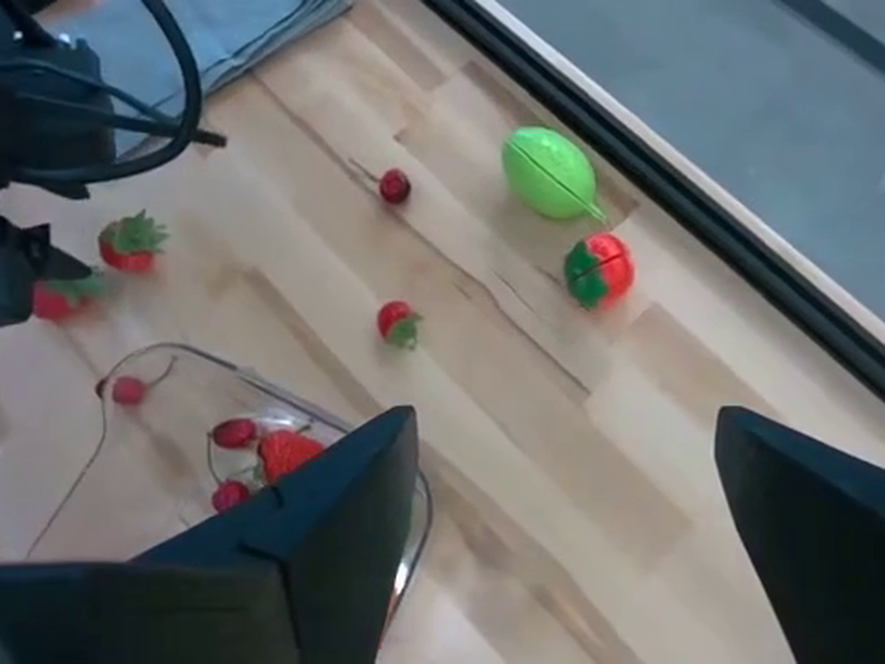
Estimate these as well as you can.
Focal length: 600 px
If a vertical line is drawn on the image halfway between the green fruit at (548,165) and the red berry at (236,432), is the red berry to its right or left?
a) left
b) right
a
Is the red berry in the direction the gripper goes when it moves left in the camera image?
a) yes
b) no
a
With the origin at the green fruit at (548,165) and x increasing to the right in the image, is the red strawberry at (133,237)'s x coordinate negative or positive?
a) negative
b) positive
a
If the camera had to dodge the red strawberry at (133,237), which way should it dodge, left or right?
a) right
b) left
a
